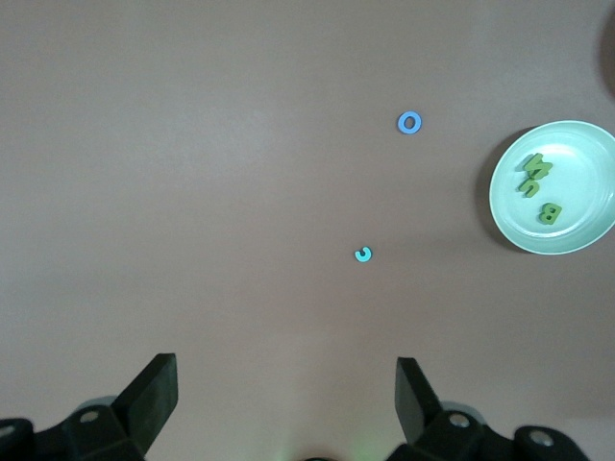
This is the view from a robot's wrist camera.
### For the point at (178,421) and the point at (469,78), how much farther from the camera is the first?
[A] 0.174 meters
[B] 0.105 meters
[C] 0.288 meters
A

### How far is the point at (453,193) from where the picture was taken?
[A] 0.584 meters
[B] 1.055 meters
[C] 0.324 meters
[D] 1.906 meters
A

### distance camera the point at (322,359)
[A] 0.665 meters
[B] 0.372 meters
A

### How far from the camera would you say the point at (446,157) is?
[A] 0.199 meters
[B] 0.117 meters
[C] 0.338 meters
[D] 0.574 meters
D

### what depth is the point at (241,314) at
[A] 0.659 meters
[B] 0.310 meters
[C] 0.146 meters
A

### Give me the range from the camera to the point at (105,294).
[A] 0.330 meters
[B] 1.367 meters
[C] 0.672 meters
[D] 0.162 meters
C

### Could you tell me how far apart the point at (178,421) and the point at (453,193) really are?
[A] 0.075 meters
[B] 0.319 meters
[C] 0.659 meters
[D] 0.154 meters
C

